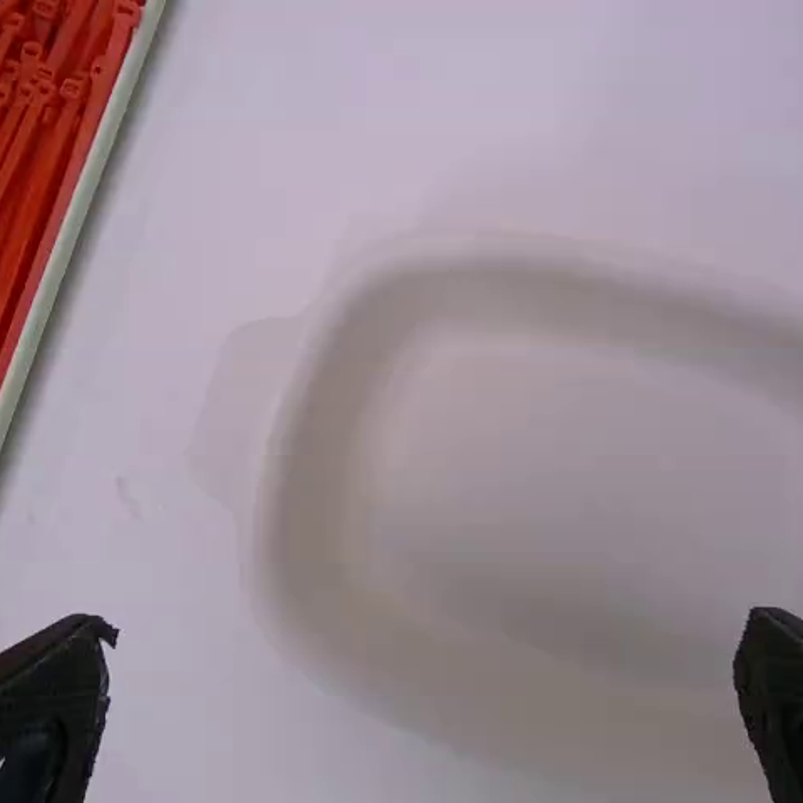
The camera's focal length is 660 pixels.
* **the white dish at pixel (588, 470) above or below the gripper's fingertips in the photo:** above
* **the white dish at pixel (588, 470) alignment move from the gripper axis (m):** 0.055 to the right / 0.042 down
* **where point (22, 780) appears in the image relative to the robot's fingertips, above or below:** below
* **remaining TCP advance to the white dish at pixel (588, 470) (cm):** 12.0
